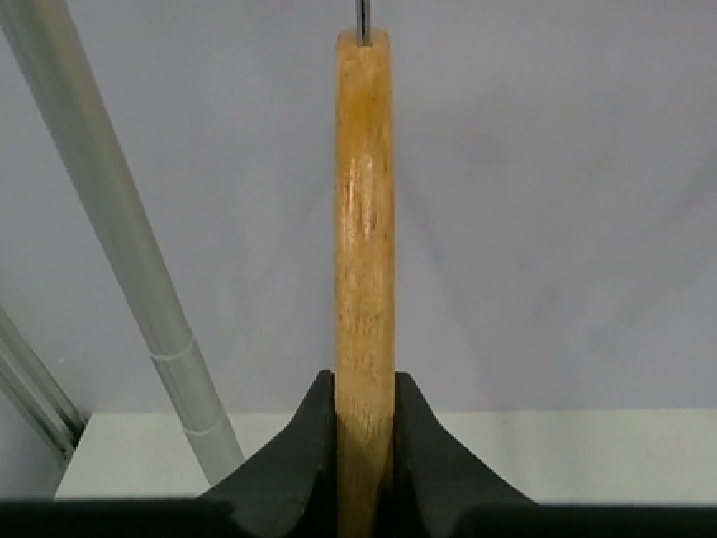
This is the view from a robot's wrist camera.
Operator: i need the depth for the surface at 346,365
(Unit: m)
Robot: It's roughly 0.115 m from the lens.
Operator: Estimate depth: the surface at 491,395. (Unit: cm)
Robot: Its depth is about 59.2 cm.
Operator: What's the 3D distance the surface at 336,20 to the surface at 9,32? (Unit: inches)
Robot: That's roughly 8.8 in.
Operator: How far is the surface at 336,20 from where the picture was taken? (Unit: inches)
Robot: Its depth is about 14.8 in.
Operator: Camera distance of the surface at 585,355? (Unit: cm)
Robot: 54.4 cm or so.
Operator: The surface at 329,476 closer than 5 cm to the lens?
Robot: No
